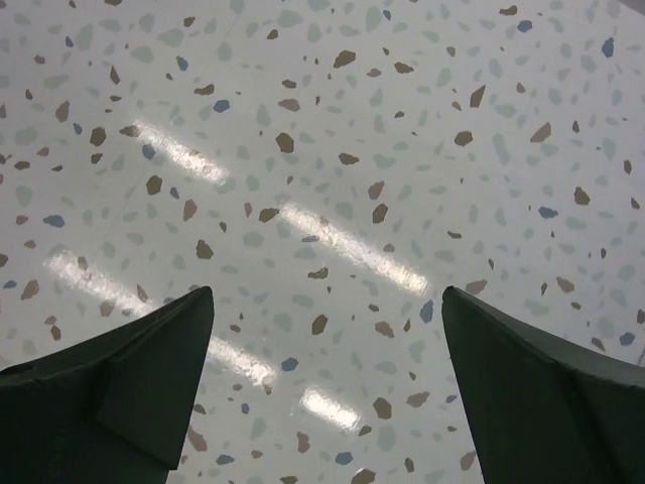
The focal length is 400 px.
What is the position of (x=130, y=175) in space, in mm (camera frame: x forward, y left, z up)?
(370, 188, 68)

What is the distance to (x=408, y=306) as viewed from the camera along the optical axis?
0.38 m

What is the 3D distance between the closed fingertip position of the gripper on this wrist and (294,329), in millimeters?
230

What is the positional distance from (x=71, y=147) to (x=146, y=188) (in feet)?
0.27

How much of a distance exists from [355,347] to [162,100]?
0.976 feet

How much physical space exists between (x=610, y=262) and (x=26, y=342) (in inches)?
22.00

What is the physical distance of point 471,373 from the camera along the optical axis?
0.392ft

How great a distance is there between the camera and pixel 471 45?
1.293 feet

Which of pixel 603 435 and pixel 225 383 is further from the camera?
pixel 225 383

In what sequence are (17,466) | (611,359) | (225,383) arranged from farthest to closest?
(225,383) > (611,359) > (17,466)

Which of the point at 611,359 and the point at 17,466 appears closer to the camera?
the point at 17,466

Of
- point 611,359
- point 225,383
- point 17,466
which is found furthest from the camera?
point 225,383

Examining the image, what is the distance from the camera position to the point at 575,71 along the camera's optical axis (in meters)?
0.40

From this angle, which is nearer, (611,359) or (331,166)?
(611,359)

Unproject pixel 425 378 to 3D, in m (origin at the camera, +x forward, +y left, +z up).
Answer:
(0.373, -0.090, -0.123)

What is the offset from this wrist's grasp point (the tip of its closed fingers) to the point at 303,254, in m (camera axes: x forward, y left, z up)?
(0.225, 0.024, 0.012)

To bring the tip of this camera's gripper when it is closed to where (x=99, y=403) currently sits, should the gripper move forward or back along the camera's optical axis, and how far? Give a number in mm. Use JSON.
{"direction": "back", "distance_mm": 73}

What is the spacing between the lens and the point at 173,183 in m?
0.37

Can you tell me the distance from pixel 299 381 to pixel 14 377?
320 mm

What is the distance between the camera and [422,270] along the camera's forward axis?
0.38 metres

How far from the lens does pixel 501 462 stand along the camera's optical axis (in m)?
0.10

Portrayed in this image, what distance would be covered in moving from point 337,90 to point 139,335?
34.2cm

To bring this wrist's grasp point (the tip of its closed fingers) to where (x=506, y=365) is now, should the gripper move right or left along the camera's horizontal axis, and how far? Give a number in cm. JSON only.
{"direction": "right", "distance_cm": 4.4}

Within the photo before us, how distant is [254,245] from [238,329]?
0.08 meters

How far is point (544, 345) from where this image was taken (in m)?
0.09

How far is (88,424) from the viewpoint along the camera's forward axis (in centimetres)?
7.3

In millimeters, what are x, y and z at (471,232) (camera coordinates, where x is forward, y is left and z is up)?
(383, -136, 15)
